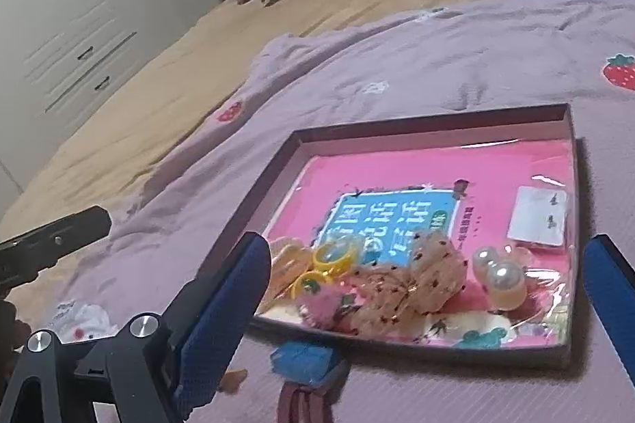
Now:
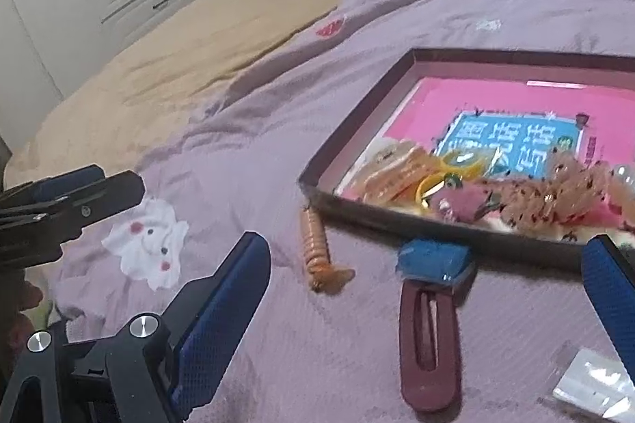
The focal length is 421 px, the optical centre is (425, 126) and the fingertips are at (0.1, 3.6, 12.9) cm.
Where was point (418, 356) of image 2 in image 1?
out of view
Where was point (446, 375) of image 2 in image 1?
out of view
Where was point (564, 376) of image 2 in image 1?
out of view
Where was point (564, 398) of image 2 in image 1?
out of view
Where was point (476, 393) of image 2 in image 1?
out of view
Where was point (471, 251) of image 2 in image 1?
[337, 352]
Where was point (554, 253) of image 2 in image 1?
[415, 351]
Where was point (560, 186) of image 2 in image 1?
[422, 277]
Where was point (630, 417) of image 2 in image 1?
out of view
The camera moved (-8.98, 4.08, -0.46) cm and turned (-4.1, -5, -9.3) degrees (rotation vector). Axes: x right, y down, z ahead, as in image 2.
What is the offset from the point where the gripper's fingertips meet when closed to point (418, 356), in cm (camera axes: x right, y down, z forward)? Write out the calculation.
In image 1: out of view, so can't triangulate
Depth ≈ 21.8 cm
Right of the camera ≈ -0.5 cm
Down from the camera ≈ 13.3 cm
Offset = (right, down, depth) - fingertips = (-0.5, 13.3, 21.8) - (0.1, 3.6, 12.9) = (-0.6, 9.7, 8.9) cm
Would the fingertips close on that exact spot? no
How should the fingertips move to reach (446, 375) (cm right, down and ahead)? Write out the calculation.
In image 1: out of view, so can't triangulate
Depth ≈ 20.6 cm
Right of the camera ≈ 1.1 cm
Down from the camera ≈ 14.0 cm
Offset = (right, down, depth) - fingertips = (1.1, 14.0, 20.6) - (0.1, 3.6, 12.9) = (1.0, 10.4, 7.7) cm
Would the fingertips close on that exact spot? no
